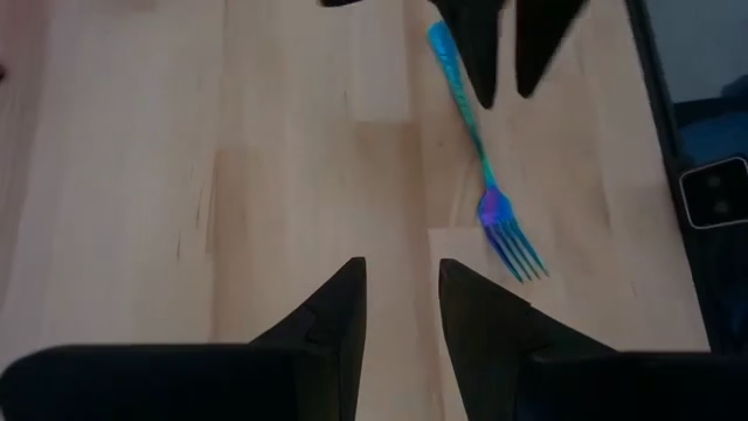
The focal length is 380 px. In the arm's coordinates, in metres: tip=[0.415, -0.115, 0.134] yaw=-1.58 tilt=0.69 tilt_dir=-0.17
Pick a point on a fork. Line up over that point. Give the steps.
Fork: pixel (507, 239)
Spot straight below the gripper: (366, 313)
Error right in the image ≈ 0.098 m
Error up in the image ≈ 0.051 m
Image right, in the arm's axes = (cos(yaw), sin(yaw)) = (cos(-1.58), sin(-1.58)) = (-0.009, -1.000)
Image up, in the arm's axes = (-sin(yaw), cos(yaw)) = (1.000, -0.009)
Move = error right · image right + error up · image up = 0.098 · (-0.009, -1.000) + 0.051 · (1.000, -0.009) = (0.050, -0.098) m
Goal = tip + move = (0.415, -0.115) + (0.050, -0.098) = (0.465, -0.213) m
Distance to move = √(0.050² + (-0.098)²) = 0.110 m
Lined up already (within 0.02 m)? 0.110 ≥ 0.02, so no
